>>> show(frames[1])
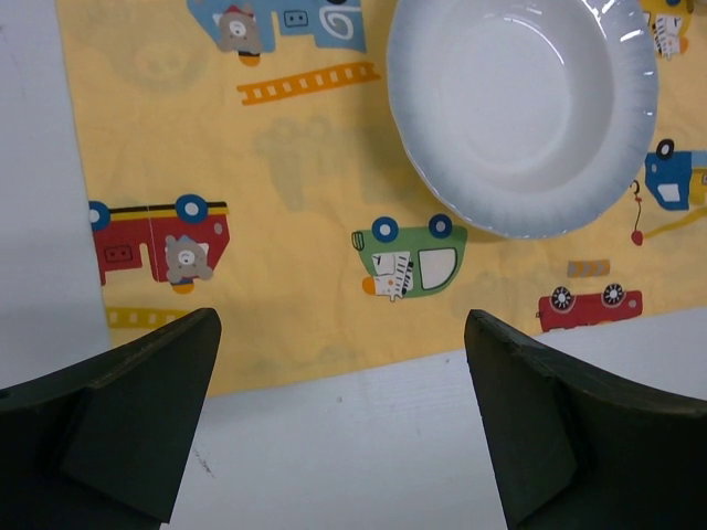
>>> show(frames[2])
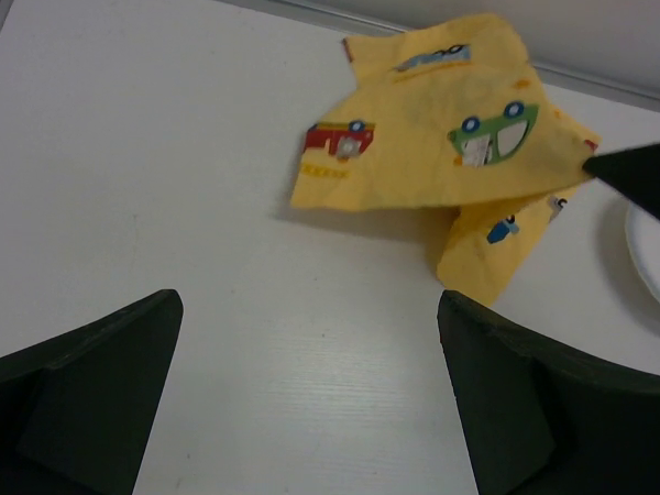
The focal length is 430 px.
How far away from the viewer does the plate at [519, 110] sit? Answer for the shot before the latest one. It's roughly 12 inches from the lens.
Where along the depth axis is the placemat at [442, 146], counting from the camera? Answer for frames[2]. Its depth is about 17 inches.
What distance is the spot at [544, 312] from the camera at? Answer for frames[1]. Somewhere near 13 inches.
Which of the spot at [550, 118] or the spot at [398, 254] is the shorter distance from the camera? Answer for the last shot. I'd say the spot at [550, 118].
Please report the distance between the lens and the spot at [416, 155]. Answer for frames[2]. Looks like 18 inches.
